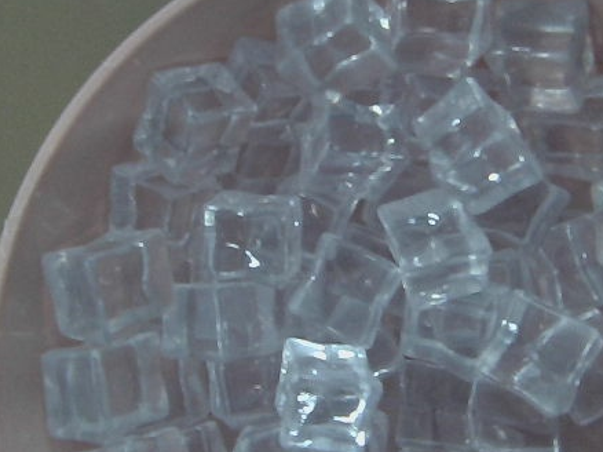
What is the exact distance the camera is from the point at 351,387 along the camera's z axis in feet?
0.566

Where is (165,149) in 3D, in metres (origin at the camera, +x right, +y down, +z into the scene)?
(-0.035, -0.020, 0.163)

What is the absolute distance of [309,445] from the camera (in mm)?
174

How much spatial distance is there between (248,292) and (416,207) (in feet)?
0.163

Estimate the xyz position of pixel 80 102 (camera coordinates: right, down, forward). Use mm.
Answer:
(-50, -28, 144)

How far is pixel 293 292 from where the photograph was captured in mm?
173

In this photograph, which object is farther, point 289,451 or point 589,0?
point 289,451

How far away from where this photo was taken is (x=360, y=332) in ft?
0.567

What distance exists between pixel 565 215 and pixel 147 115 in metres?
0.114

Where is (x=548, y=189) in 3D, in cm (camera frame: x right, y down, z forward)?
(6.6, -1.0, 17.0)

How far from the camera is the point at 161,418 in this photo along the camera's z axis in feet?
0.556

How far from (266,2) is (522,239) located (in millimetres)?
92

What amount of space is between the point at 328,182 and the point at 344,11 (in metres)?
0.044

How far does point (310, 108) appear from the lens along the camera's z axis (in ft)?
0.557

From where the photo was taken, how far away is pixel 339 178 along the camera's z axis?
171 mm

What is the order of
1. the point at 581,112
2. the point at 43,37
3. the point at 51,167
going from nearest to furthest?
the point at 51,167 → the point at 581,112 → the point at 43,37

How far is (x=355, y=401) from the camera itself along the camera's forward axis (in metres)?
0.172

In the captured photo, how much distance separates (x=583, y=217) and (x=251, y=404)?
103 mm

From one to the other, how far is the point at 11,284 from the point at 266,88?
0.254 feet

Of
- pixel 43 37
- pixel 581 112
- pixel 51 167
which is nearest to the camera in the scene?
pixel 51 167

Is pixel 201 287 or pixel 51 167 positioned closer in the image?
pixel 51 167

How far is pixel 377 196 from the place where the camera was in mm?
173

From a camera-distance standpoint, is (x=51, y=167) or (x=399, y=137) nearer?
(x=51, y=167)
